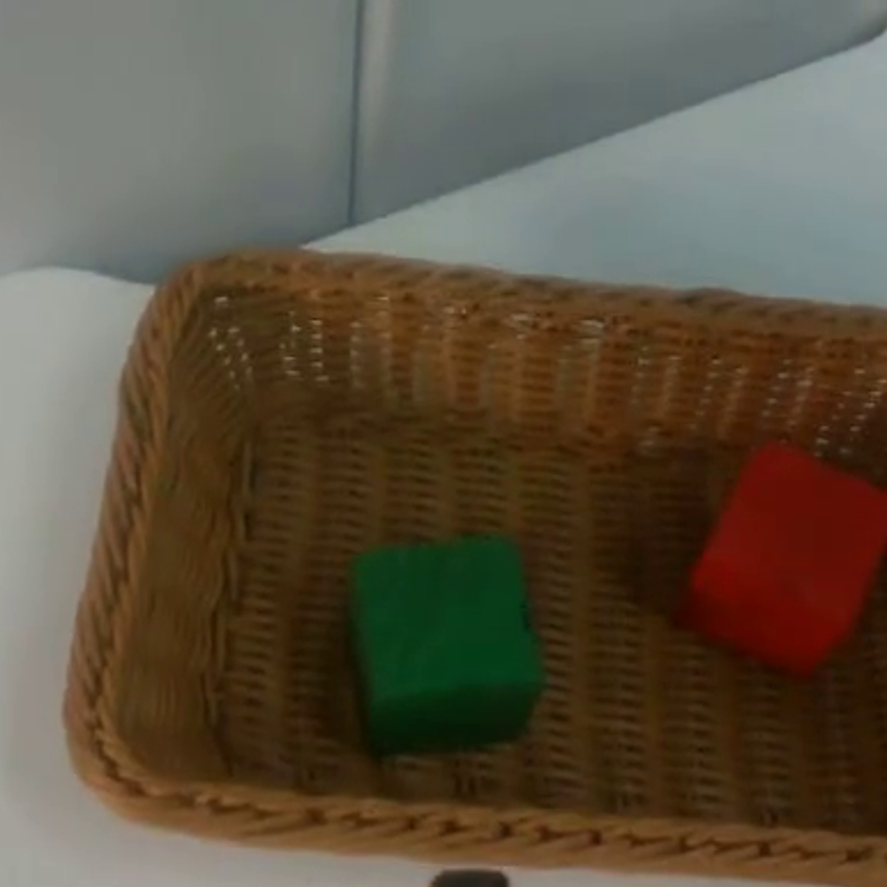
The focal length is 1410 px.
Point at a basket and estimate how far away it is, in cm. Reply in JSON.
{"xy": [572, 837], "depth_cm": 37.9}
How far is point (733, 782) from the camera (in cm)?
45.1
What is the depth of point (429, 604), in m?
0.41
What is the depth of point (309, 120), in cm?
52.5
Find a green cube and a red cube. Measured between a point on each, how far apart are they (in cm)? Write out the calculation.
Green cube: pixel (445, 643), depth ≈ 40.2 cm
Red cube: pixel (793, 556), depth ≈ 42.8 cm
Gap across the image ≈ 10.8 cm
Depth gap = 42.8 − 40.2 = 2.6 cm
Distance = √(gap across the image² + depth gap²) = √(10.8² + 2.6²) = 11.1 cm
